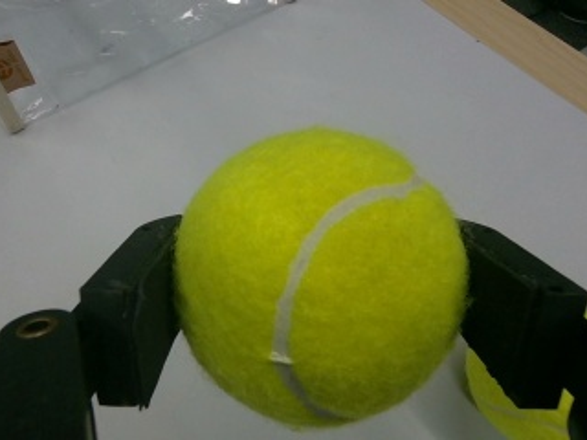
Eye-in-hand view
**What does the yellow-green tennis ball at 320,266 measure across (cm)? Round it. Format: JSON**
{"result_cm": 6}

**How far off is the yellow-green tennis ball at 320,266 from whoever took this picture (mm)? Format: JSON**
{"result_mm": 69}

